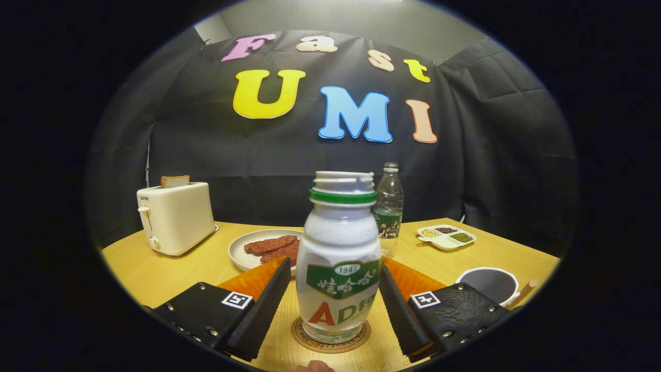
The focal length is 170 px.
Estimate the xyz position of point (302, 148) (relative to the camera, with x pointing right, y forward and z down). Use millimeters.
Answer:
(-125, 609, -190)

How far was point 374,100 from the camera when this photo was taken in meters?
0.68

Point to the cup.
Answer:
[490, 284]

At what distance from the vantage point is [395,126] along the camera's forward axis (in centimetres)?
72.4

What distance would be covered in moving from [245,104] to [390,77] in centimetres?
76.3

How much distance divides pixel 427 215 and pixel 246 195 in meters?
0.89

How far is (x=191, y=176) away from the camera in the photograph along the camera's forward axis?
0.48m

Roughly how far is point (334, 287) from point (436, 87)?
1.34 metres

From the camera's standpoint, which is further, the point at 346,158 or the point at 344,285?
the point at 346,158

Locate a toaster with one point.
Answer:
(176, 216)

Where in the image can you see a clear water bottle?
[390, 206]

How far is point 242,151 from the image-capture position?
0.54m

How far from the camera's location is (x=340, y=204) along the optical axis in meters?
0.10

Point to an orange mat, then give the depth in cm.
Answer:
(411,279), 9.3 cm

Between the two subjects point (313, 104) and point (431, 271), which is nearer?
point (431, 271)

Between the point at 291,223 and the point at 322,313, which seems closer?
the point at 322,313

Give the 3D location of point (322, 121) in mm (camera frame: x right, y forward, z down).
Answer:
(-52, 622, -325)

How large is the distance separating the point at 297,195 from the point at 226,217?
11.77 inches

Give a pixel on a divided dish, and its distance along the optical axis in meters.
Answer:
(446, 236), 0.372 meters

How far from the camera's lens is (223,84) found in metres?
0.46

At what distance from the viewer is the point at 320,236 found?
0.10 metres

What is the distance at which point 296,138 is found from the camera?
0.60m

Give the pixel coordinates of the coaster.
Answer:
(330, 347)
